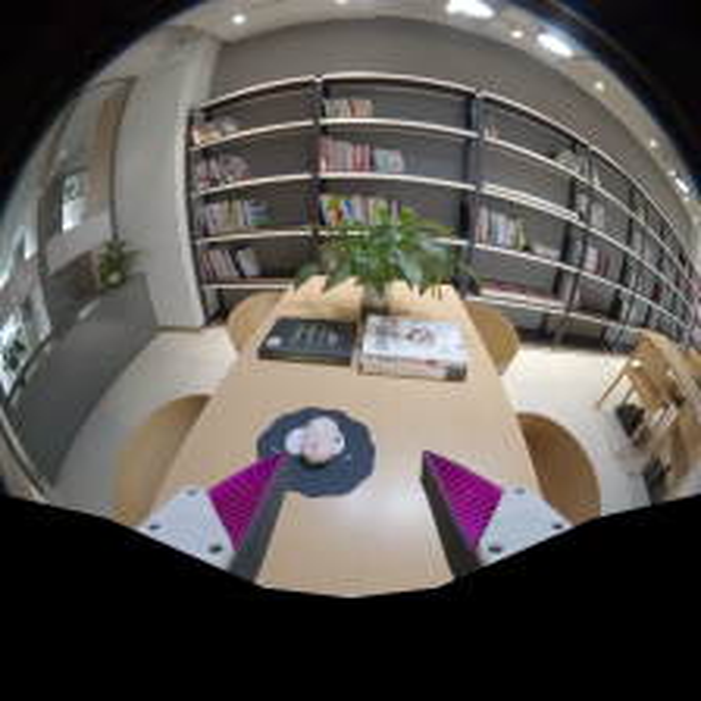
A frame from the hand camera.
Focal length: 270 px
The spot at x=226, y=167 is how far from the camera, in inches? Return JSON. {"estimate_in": 64.2}
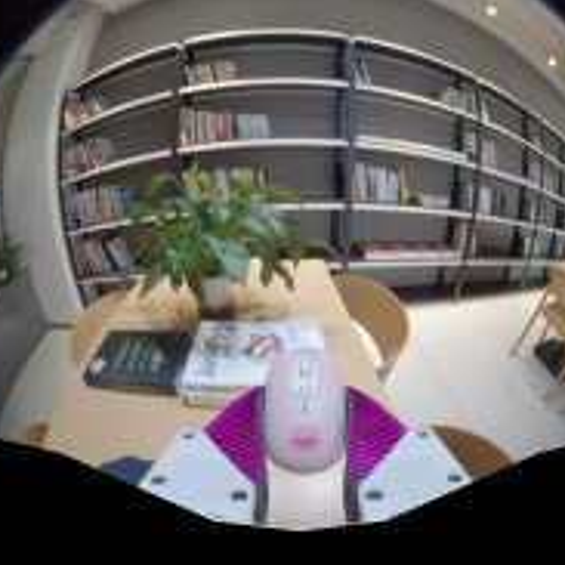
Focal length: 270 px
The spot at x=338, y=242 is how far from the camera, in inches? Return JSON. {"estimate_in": 80.3}
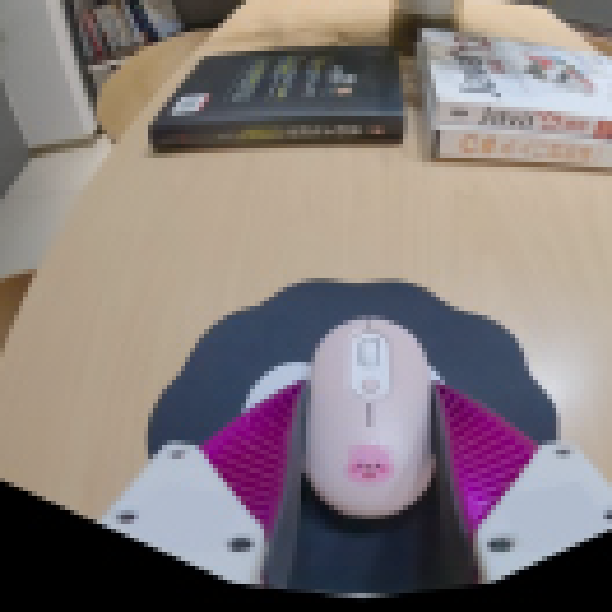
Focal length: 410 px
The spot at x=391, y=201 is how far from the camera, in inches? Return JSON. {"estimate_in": 11.6}
